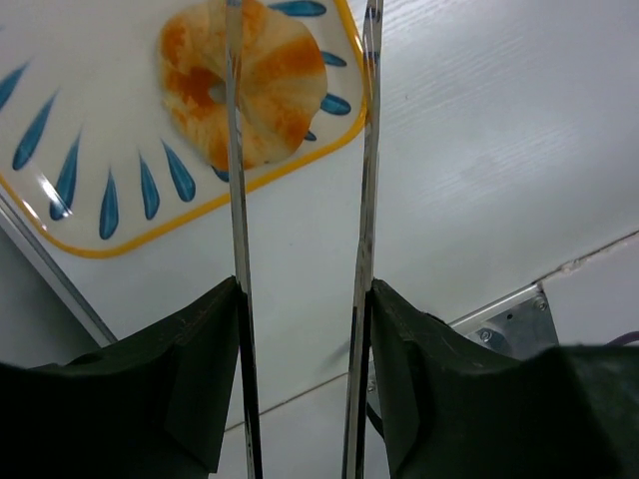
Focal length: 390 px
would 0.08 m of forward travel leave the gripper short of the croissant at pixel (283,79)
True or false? true
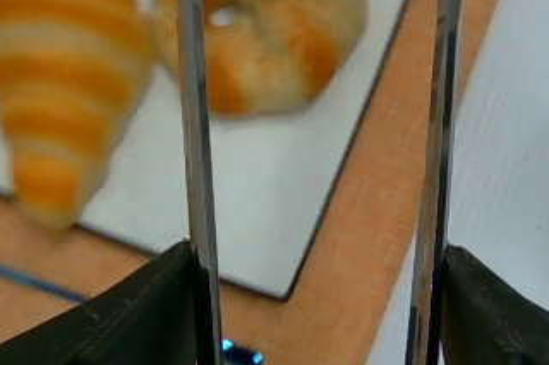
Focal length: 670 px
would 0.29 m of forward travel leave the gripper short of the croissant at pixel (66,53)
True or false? false
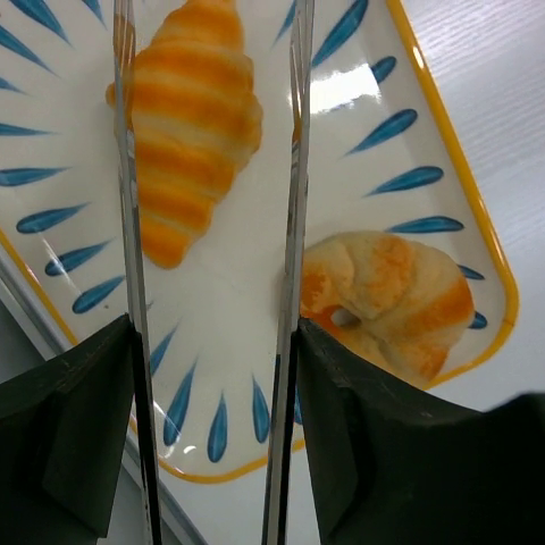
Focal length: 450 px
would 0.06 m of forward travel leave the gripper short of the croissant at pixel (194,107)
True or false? true
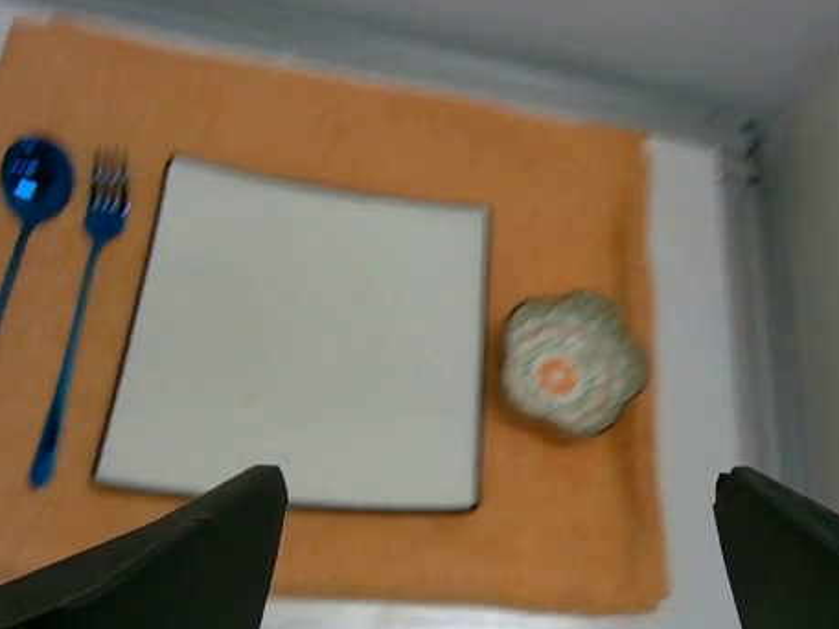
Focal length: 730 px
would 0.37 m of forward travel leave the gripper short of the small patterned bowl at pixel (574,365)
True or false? false
